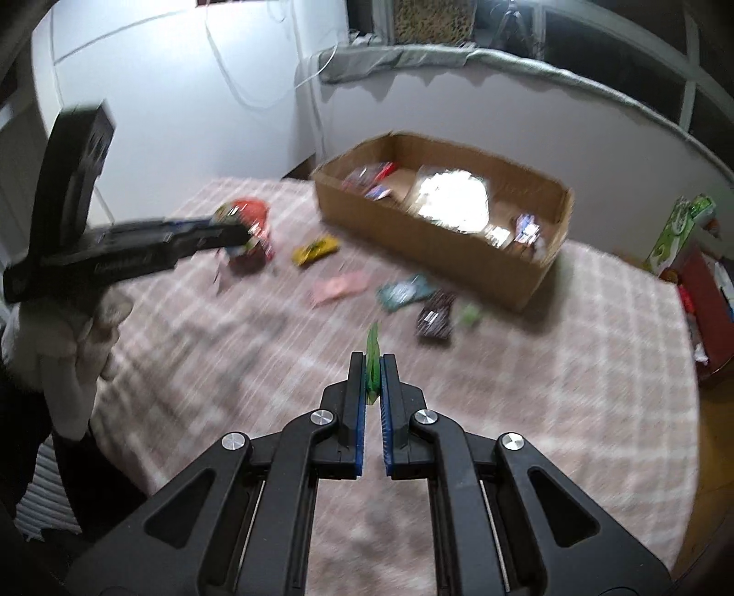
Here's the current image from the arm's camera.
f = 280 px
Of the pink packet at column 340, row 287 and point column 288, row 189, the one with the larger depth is point column 288, row 189.
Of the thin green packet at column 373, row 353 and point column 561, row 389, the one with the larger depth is point column 561, row 389.
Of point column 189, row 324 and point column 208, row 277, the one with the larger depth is point column 208, row 277.
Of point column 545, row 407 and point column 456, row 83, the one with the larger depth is point column 456, row 83.
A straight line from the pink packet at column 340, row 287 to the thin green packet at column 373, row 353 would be 5.6 inches long.
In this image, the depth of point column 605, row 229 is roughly 22.5 inches.
